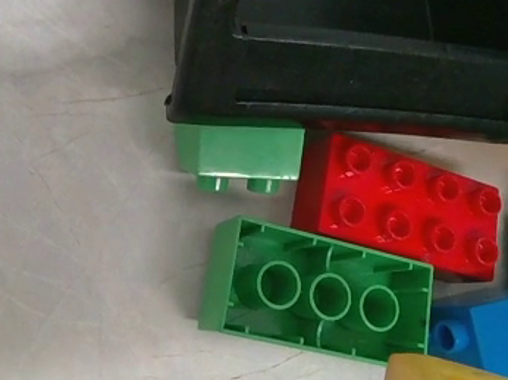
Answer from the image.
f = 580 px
The overall length of the green plastic brick near (282, 285) works out to 6 centimeters.
The green plastic brick near (282, 285) lies at roughly 16 centimeters from the camera.
For the open-top black plastic bin versus the red lego near (366, 195), the deeper object is the open-top black plastic bin.
For the green plastic brick near (282, 285), the width is 3 centimeters.
